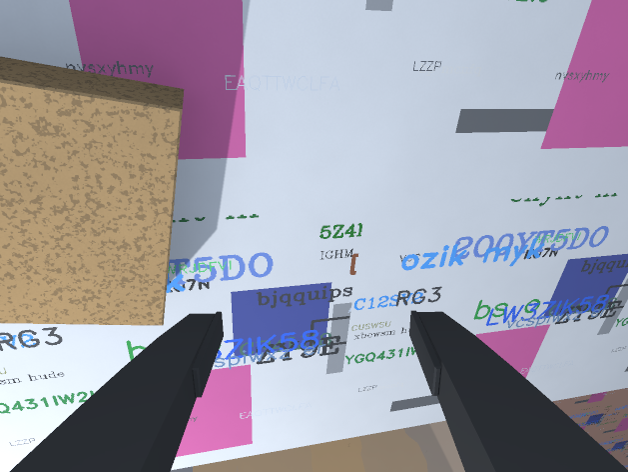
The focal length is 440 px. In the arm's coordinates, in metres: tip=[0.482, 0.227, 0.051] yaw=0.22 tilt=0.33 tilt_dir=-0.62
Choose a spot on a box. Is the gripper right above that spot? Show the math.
Box: at (62, 189)
Going straight down, the gripper lands at: (270, 182)
Gap right in the image ≈ -0.078 m
Gap up in the image ≈ 0.019 m
Image right, in the arm's axes = (cos(yaw), sin(yaw)) = (cos(0.22), sin(0.22)) = (0.976, 0.218)
Image up, in the arm's axes = (-sin(yaw), cos(yaw)) = (-0.218, 0.976)
Move = gap right * image right + gap up * image up = -0.078 * (0.976, 0.218) + 0.019 * (-0.218, 0.976) = (-0.080, 0.002) m
Target = tip + move = (0.482, 0.227) + (-0.080, 0.002) = (0.402, 0.229) m
Distance to move = sqrt((-0.080)^2 + 0.002^2) = 0.080 m
Lined up (within 0.02 m)? 0.080 >= 0.02, so no
